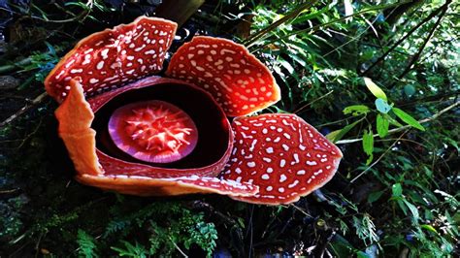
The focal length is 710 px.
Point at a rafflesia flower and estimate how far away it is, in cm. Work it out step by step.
Position in the image: (181, 118)
Edges: (48, 78), (336, 168)
Size in pixels = sqrt((336 - 48)**2 + (168 - 78)**2) = 302 px
Actual size ~ 46.3 cm
Depth = focal length * actual size / size in pixels = 710 * 46.3 / 302 = 108.9 cm
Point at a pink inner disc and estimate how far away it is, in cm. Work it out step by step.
Position in the image: (153, 131)
Edges: (109, 123), (197, 139)
Size in pixels = sqrt((197 - 109)**2 + (139 - 123)**2) = 89 px
Actual size ~ 13.9 cm
Depth = focal length * actual size / size in pixels = 710 * 13.9 / 89 = 110.9 cm
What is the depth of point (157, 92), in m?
1.140
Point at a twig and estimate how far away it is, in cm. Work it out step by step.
Position in the image: (378, 158)
Edges: (350, 182), (408, 130)
Size in pixels = sqrt((408 - 350)**2 + (182 - 130)**2) = 78 px
Actual size ~ 14.1 cm
Depth = focal length * actual size / size in pixels = 710 * 14.1 / 78 = 128.3 cm
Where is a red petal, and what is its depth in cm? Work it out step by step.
Position in the image: (168, 184)
Edges: (77, 178), (257, 188)
Size in pixels = sqrt((257 - 77)**2 + (188 - 178)**2) = 180 px
Actual size ~ 23.1 cm
Depth = focal length * actual size / size in pixels = 710 * 23.1 / 180 = 91.1 cm
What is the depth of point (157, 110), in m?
1.122
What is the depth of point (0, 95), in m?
1.072
